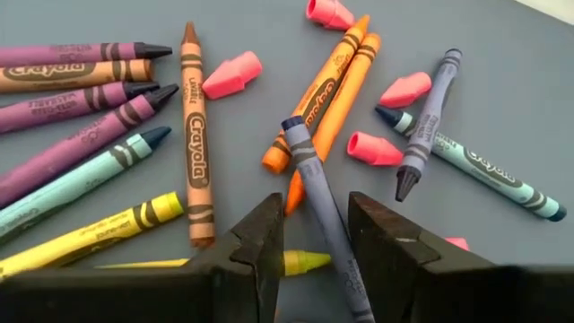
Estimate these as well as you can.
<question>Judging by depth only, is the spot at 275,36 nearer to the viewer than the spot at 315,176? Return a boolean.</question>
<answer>false</answer>
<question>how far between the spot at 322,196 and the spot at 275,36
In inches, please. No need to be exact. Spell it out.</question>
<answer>three inches</answer>
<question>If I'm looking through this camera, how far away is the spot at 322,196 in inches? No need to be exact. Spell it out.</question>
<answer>four inches</answer>
